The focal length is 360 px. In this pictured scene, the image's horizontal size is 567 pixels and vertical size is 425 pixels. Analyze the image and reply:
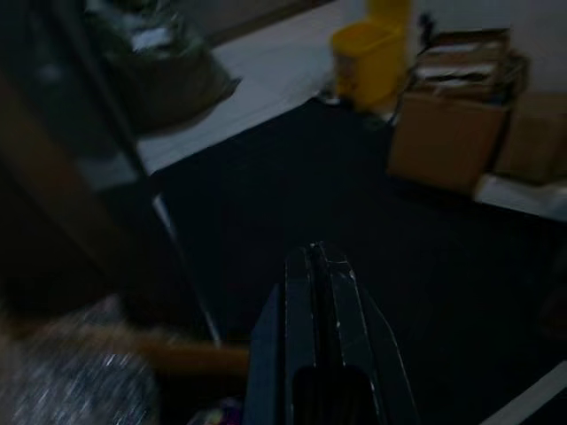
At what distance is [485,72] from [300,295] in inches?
39.41

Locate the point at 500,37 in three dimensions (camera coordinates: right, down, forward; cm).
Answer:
(54.7, -44.8, 94.3)

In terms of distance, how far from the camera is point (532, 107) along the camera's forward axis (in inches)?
32.52

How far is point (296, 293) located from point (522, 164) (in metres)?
0.971

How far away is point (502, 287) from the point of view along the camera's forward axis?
2.851 feet

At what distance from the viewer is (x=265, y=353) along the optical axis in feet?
0.236

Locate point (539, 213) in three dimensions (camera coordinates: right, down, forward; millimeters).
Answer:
(592, 7, 863)

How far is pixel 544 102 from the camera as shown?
32.10 inches

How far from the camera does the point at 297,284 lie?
0.085 metres

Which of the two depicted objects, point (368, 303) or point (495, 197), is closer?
point (368, 303)

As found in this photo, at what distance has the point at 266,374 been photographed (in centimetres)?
6.8

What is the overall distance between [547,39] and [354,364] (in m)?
1.147

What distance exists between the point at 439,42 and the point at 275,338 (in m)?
1.140

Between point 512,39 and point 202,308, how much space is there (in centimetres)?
109.1

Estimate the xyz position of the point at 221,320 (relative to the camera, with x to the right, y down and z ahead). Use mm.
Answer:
(-173, 280, 926)

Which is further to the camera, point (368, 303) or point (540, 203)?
point (540, 203)

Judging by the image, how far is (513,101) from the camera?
34.41 inches

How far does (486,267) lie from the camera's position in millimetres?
906

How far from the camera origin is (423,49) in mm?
1036

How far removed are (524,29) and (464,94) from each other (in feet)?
0.822
